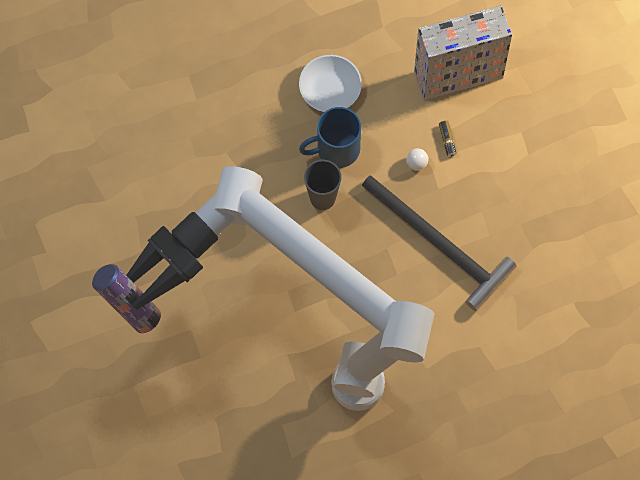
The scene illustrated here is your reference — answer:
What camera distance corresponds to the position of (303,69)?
144.65 inches

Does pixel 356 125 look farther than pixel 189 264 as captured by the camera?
Yes

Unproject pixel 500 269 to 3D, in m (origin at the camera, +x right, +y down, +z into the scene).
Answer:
(0.320, 0.052, 3.550)

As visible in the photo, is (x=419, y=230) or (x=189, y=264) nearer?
(x=189, y=264)

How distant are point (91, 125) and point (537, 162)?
32.15 inches

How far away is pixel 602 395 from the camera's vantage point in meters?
3.502

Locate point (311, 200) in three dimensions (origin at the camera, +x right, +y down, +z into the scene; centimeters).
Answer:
(-1.5, -7.1, 358.6)

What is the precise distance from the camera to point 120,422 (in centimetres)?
349.0

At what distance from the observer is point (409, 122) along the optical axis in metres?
3.669

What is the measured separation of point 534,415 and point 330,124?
0.641 meters

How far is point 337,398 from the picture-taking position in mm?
3480

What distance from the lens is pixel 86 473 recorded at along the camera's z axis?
346.1 cm

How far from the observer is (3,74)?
12.151 ft

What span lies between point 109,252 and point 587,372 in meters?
0.875

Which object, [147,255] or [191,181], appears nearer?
[147,255]

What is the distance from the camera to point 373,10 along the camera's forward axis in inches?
147.33

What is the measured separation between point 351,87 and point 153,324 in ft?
2.078

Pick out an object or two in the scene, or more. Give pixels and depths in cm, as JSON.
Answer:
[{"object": "cup", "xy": [322, 183], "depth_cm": 361.2}, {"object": "box", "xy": [462, 52], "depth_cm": 352.3}]
